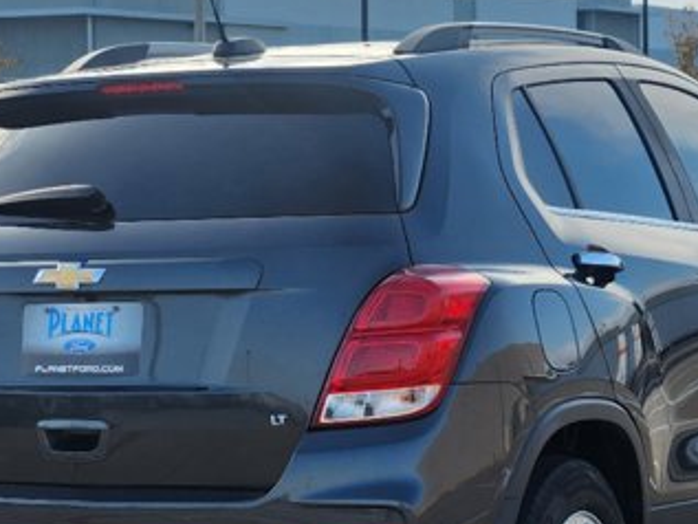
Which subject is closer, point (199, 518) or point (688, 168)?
point (199, 518)

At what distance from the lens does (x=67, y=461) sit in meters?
5.55

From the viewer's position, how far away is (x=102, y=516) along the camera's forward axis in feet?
17.8

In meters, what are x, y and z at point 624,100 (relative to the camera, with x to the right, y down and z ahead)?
(0.79, -0.46, 6.80)

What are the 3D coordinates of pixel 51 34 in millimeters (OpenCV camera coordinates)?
(-9183, -7036, 73623)

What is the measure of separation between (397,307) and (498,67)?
1035mm

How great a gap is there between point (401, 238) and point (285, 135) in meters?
0.45

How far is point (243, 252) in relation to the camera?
5512 millimetres

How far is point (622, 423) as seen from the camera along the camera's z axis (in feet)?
19.8

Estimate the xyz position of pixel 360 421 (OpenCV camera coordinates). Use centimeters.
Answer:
(2, 36, 532)

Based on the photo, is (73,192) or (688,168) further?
(688,168)

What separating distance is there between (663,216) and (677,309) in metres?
0.34

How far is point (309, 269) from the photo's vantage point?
544 centimetres

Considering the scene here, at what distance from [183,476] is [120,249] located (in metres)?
0.58

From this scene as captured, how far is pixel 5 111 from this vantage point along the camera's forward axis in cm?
618

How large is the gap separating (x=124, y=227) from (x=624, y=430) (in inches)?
55.0

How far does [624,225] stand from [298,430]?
1.43 m

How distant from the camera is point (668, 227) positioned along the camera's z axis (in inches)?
262

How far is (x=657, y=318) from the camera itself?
20.8 feet

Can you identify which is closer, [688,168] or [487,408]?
[487,408]

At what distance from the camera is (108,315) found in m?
5.59
